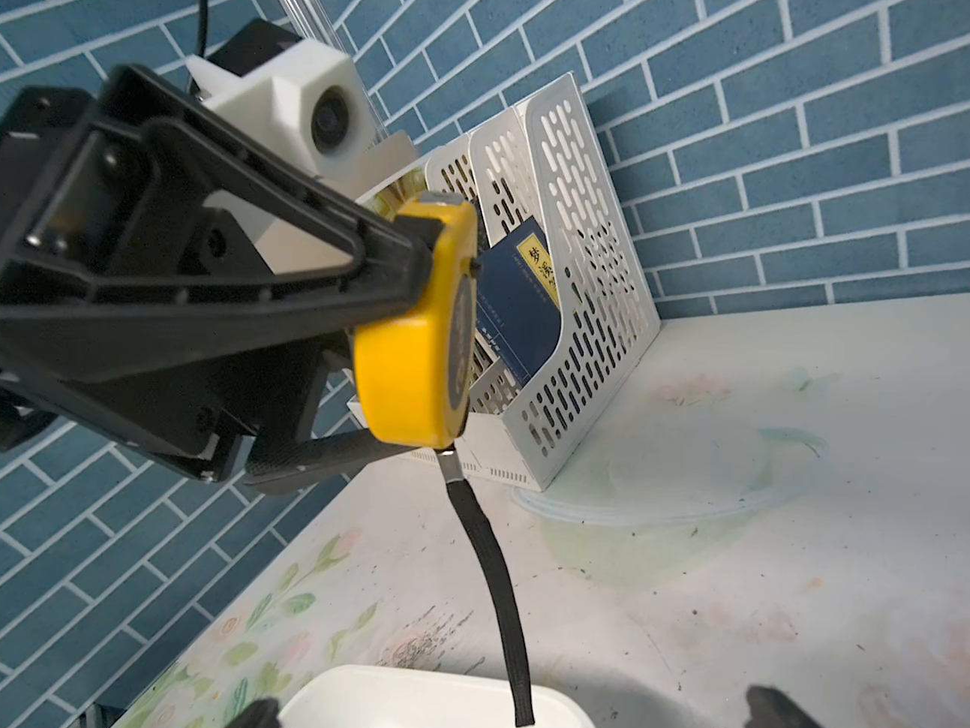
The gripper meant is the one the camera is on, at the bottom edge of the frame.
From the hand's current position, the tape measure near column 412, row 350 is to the left.
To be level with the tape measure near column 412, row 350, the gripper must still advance 4.9 cm.
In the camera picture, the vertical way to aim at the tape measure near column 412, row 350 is up.
